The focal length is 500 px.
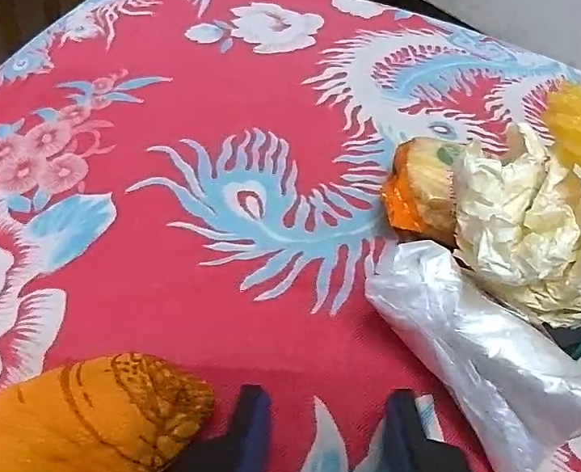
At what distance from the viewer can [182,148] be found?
200 mm

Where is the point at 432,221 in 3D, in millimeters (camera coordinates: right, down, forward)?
(49, -5, 166)

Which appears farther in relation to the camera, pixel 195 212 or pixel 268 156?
pixel 268 156

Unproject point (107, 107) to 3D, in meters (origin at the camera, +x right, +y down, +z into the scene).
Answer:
(-0.085, -0.060, 0.215)

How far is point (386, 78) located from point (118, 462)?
8.94 inches

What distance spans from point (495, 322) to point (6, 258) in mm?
156

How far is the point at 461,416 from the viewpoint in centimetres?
13.2

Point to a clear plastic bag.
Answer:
(473,359)

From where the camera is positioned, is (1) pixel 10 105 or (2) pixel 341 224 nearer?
(2) pixel 341 224

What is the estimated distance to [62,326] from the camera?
0.456ft

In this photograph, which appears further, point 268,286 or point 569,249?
point 268,286

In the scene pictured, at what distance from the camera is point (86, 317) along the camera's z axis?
14.2 cm

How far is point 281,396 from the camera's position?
0.132 m

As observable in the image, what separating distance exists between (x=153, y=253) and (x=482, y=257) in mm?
103

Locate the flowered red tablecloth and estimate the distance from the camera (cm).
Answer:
(183,221), 17.2 cm

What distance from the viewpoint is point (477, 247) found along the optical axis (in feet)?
0.392

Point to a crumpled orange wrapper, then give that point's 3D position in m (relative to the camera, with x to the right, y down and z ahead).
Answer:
(94, 440), at (-0.044, 0.044, 0.098)

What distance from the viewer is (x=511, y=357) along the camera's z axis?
11.2 centimetres

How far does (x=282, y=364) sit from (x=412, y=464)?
0.187ft

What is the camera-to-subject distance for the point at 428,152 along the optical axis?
0.588ft
